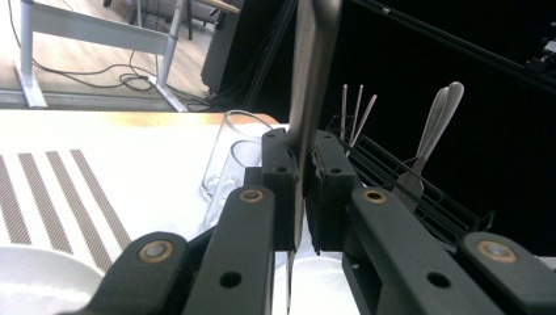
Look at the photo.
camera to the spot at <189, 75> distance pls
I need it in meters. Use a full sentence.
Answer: From where the picture was taken, the spot at <189, 75> is about 2.57 m away.
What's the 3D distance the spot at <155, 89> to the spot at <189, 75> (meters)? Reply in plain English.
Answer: Straight-line distance, the spot at <155, 89> to the spot at <189, 75>: 0.59 m.
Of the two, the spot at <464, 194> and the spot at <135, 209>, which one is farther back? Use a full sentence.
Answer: Between the spot at <464, 194> and the spot at <135, 209>, the object deeper in the scene is the spot at <464, 194>.
